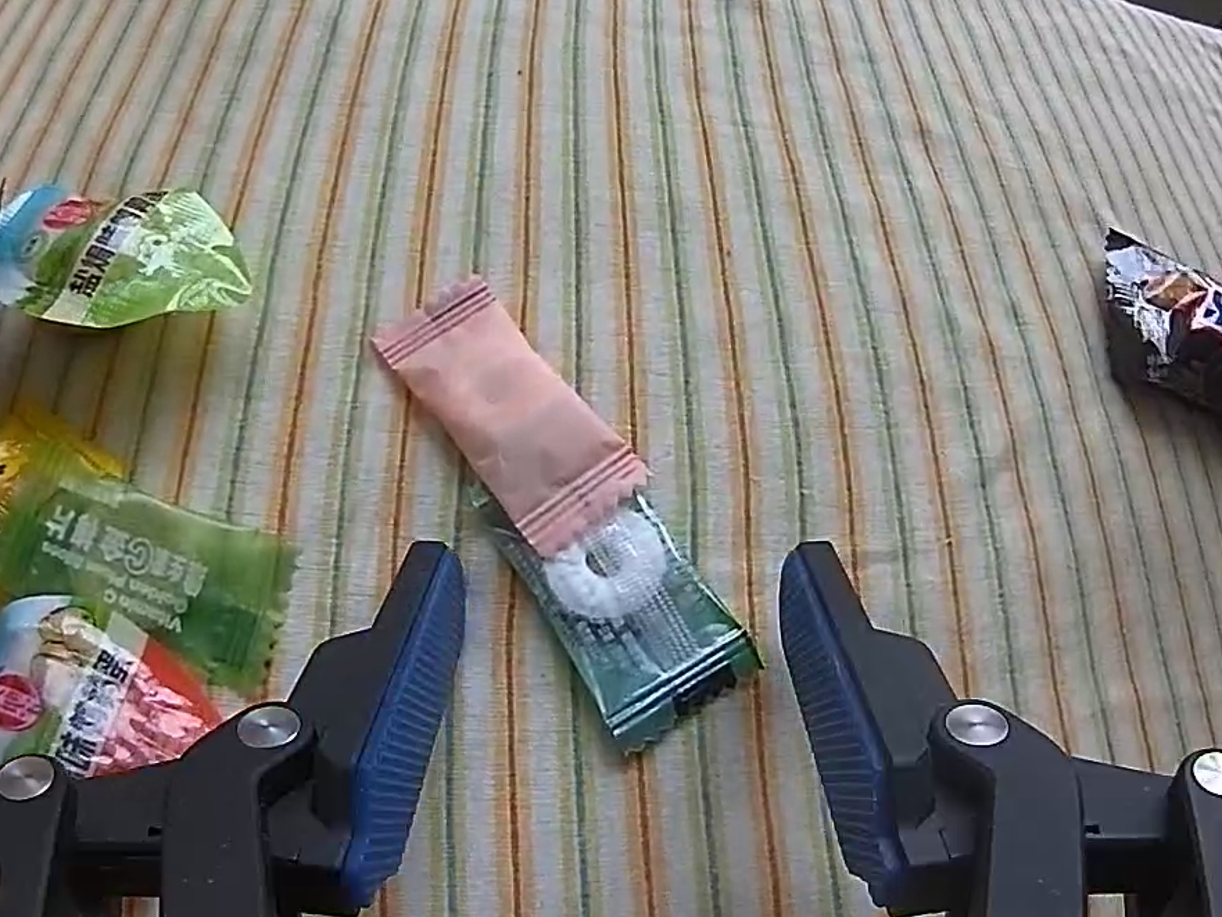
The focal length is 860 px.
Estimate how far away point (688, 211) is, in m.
0.167
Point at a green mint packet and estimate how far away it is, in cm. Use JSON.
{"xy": [194, 583], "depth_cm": 11.1}
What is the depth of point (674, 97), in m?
0.183
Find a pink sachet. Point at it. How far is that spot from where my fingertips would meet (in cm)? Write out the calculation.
Where the fingertips would meet: pixel (618, 563), depth ≈ 13.1 cm
Pink sachet: pixel (511, 414), depth ≈ 13.4 cm
Ahead = object depth - fingertip depth = 13.4 - 13.1 = 0.3 cm
Right of the fingertips ≈ -1.7 cm
Down from the fingertips ≈ -2.3 cm
Straight-line distance = √(ahead² + right² + down²) = √(0.3² + (-1.7)² + (-2.3)²) = 2.9 cm
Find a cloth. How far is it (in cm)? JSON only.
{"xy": [788, 187], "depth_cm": 17.5}
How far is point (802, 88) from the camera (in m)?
0.192
